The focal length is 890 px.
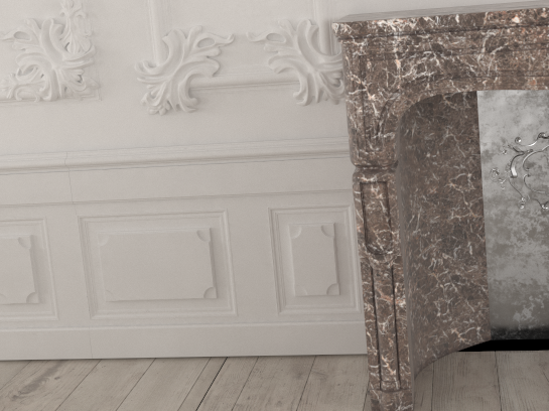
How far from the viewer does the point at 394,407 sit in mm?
2854

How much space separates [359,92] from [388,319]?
72 centimetres

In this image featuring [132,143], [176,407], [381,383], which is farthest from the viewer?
[132,143]

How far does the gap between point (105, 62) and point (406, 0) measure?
1.11m

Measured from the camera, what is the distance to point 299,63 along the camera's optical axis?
3088 mm

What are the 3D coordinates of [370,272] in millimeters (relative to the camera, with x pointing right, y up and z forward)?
(297, -206, 2784)

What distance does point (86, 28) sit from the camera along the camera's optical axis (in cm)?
321

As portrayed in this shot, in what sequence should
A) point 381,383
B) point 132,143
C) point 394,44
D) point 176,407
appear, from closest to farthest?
point 394,44 < point 381,383 < point 176,407 < point 132,143

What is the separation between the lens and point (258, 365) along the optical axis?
334 cm

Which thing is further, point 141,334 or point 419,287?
point 141,334

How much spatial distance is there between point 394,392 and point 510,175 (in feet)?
2.92

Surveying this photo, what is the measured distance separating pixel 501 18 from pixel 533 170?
2.75ft

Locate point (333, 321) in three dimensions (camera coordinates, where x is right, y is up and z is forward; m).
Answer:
(0.22, -0.42, 3.31)

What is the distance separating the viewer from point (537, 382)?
117 inches

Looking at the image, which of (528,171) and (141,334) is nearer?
(528,171)

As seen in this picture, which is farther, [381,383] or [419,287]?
[419,287]

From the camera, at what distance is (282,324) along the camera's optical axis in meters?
3.35

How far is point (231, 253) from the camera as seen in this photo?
3324mm

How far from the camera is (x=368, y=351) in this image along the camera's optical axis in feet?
9.38

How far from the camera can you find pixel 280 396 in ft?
10.1

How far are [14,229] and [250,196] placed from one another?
94 cm

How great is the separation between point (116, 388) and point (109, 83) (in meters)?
1.09

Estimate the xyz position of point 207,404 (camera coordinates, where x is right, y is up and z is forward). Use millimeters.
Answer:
(-222, -659, 3083)
